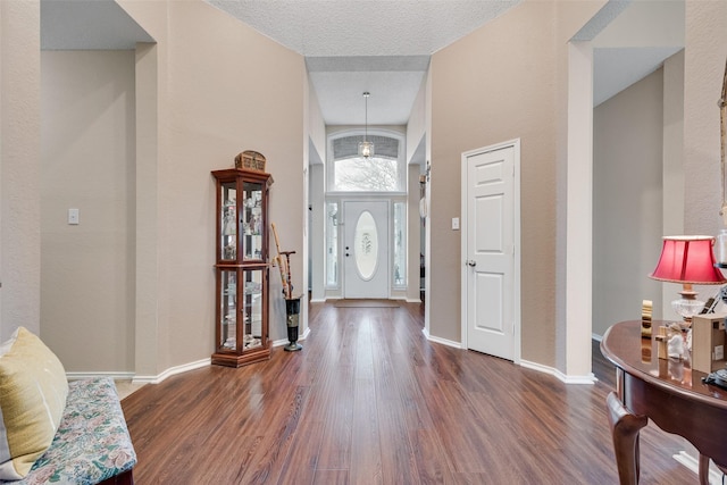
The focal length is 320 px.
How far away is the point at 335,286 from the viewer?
6.42 metres

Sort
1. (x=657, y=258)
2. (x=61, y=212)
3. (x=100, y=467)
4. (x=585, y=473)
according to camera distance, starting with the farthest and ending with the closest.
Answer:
(x=657, y=258)
(x=61, y=212)
(x=585, y=473)
(x=100, y=467)

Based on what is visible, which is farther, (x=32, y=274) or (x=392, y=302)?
(x=392, y=302)

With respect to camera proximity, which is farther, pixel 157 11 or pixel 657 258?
pixel 657 258

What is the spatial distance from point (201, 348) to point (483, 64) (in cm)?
389

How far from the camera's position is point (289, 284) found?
3.37m

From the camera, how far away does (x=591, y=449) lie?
5.69 feet

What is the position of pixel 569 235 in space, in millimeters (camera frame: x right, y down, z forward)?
(1686, -56, 2611)

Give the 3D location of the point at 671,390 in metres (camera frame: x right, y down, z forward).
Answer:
(0.80, 0.38, 0.82)

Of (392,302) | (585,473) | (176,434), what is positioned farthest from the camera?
(392,302)

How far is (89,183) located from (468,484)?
3.38m

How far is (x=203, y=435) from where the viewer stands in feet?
6.08

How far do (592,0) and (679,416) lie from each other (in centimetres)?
281

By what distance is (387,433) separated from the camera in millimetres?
1870

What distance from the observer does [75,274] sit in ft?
8.60

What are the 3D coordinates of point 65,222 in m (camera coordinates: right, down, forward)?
(-2.44, -0.17, 2.61)

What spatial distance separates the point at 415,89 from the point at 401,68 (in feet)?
2.99

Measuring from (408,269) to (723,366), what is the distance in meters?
5.23

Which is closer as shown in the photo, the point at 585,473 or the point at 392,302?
the point at 585,473

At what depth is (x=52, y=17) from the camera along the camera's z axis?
2283 mm

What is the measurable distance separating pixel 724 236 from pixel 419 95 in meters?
4.31

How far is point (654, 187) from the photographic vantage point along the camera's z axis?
3.22 meters

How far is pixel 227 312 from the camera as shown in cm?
303
